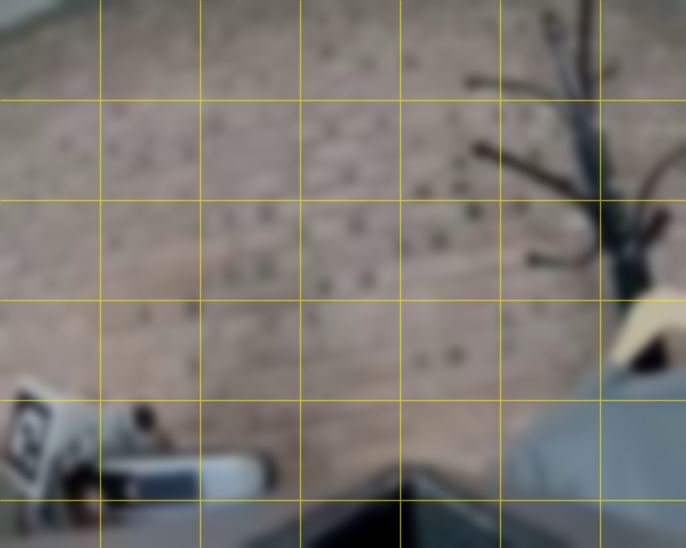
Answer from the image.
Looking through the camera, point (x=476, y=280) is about 82.5 cm away.
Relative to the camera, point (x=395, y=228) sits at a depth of 86.5 cm.
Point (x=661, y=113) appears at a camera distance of 88.9 cm.
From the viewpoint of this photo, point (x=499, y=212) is 85.4 cm away.
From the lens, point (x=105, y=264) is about 90.1 cm away.
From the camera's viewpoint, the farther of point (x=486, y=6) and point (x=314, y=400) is point (x=486, y=6).
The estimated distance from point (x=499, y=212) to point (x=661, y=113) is 66.2 cm.
